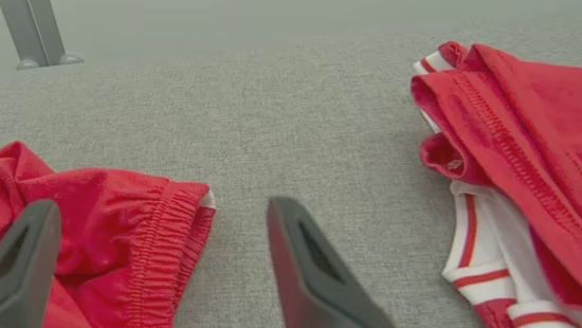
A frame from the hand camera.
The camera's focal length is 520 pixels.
[request] distance from camera to the elastic waistband at pixel 144,291? Report lengths in cm. Round it. Number only.
[reply] 19
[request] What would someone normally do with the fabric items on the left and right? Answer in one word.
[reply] Wear
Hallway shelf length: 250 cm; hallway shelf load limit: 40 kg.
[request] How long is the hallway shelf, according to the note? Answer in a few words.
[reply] 250 cm
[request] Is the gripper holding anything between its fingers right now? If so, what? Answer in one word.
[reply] Nothing
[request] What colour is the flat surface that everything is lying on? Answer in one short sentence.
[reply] The surface is grey.
